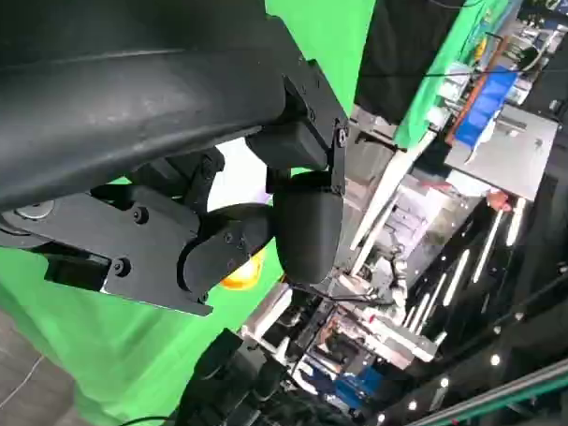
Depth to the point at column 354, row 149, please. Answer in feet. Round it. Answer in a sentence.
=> Measured from the camera, the point at column 354, row 149 is 5 ft away.
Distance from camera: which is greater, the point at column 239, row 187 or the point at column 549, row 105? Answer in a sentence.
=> Of the pair the point at column 239, row 187 and the point at column 549, row 105, the one farther out is the point at column 549, row 105.
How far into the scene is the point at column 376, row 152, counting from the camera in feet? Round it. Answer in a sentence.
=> The distance between the camera and the point at column 376, row 152 comes out to 4 ft.
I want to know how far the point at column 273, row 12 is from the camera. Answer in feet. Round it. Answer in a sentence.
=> Looking through the camera, the point at column 273, row 12 is about 1 ft away.
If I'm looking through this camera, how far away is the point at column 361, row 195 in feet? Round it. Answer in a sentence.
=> The point at column 361, row 195 lies at roughly 5 ft from the camera.
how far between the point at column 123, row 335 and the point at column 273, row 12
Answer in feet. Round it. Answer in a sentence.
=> The vector from the point at column 123, row 335 to the point at column 273, row 12 has a length of 1 ft.
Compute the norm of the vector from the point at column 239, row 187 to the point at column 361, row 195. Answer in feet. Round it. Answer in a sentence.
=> The segment joining the point at column 239, row 187 and the point at column 361, row 195 has a length of 4 ft.
